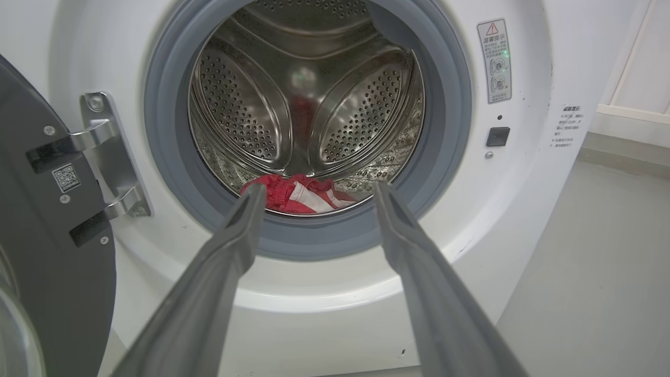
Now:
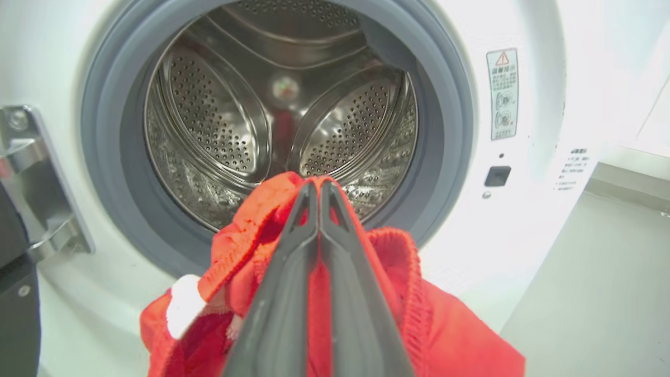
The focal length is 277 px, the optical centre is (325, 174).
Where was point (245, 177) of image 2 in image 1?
[270, 163]
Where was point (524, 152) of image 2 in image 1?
[521, 113]
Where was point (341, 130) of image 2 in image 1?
[357, 115]
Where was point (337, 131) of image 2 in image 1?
[353, 116]
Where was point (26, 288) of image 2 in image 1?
[106, 238]
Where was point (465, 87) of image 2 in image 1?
[460, 57]
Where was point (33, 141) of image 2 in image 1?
[107, 120]
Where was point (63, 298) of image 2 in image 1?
[129, 255]
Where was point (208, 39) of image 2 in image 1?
[232, 38]
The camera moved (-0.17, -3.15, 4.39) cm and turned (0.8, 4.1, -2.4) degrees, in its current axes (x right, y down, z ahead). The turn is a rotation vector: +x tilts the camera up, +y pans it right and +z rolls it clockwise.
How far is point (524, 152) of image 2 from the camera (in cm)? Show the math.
Same point in image 1: (521, 113)
Lens distortion: small
Without the rotation = (521, 113) rotated by (-0.8, -4.1, 2.4) degrees = (494, 127)
Shift in x = 494 - 524 = -30 px
Pixels from centre = 494 - 325 = 169 px
Depth = (focal length * move right - pixels from centre * move ahead) / shift = (277 * (-0.17) - 169 * 4.39) / (-30) = (-47.09 - 741.91) / (-30) = -789 / (-30) = 26.3 cm
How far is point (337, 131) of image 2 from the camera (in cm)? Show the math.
Same point in image 1: (353, 116)
Lens distortion: small
Without the rotation = (353, 116) rotated by (-0.8, -4.1, 2.4) degrees = (335, 121)
Shift in y = 121 - 131 = -10 px
Pixels from centre = 121 - 174 = -53 px
Depth = (focal length * move down - pixels from centre * move ahead) / shift = (277 * (-3.15) - (-53) * 4.39) / (-10) = (-872.55 - (-232.67)) / (-10) = -639.88 / (-10) = 64.0 cm
